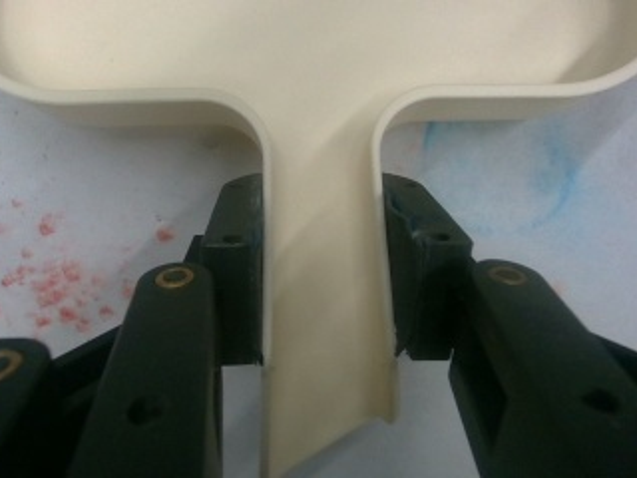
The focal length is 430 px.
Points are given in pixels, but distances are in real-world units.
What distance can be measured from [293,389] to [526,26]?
0.111 meters

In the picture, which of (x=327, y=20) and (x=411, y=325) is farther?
(x=327, y=20)

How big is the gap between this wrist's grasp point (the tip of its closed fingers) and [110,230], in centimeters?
5.8

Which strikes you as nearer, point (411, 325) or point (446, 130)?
point (411, 325)

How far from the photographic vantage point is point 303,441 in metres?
0.096

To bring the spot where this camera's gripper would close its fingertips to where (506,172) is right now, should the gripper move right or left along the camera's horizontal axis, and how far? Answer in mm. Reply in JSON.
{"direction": "right", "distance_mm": 55}

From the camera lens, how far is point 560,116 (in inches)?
5.13

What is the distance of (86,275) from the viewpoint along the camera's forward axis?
116 mm

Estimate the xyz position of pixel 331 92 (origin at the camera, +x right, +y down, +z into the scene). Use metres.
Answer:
(0.003, -0.037, 0.109)

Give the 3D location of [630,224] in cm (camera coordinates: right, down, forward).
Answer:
(9.1, -0.4, 13.0)

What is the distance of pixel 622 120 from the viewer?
13.2 centimetres

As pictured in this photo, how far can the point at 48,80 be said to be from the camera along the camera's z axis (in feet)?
0.329

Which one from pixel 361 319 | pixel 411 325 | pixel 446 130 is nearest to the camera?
pixel 411 325

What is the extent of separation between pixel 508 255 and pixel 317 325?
0.064m

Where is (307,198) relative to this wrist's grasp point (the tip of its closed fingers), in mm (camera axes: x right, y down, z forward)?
(-2, -5, -5)

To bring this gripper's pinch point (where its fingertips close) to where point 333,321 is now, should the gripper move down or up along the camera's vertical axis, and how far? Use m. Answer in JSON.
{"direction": "down", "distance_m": 0.023}

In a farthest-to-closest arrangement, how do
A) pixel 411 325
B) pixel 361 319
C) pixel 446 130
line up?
1. pixel 446 130
2. pixel 361 319
3. pixel 411 325

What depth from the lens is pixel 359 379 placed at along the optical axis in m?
0.096

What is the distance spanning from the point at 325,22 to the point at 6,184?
0.321 ft

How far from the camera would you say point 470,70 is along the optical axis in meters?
0.114

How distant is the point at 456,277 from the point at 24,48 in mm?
112

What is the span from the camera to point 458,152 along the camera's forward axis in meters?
0.127

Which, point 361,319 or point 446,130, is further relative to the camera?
point 446,130

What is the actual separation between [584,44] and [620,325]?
0.257 feet

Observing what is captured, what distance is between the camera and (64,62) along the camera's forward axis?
102mm

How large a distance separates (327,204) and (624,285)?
9.3cm

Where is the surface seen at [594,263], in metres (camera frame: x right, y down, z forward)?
(0.080, 0.007, 0.128)
